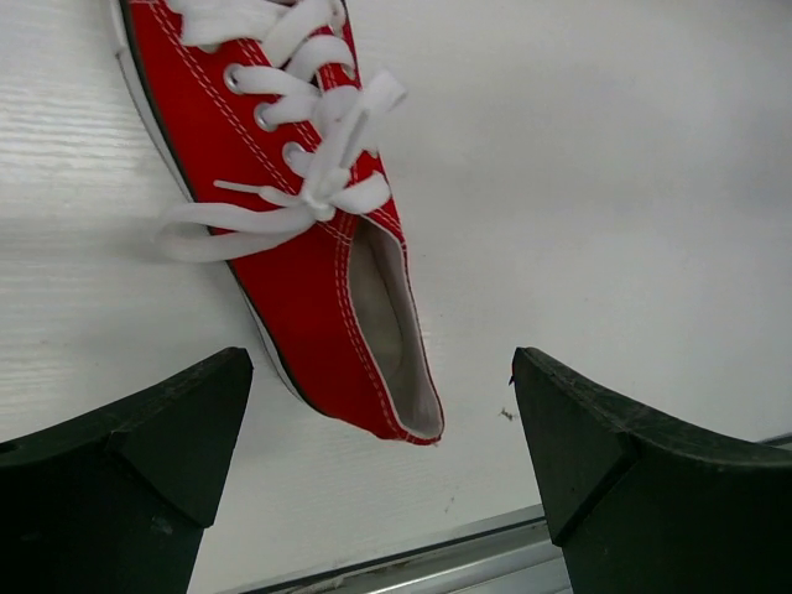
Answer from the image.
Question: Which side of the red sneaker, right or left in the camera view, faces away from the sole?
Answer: Right

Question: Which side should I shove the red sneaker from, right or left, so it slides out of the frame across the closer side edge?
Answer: Right

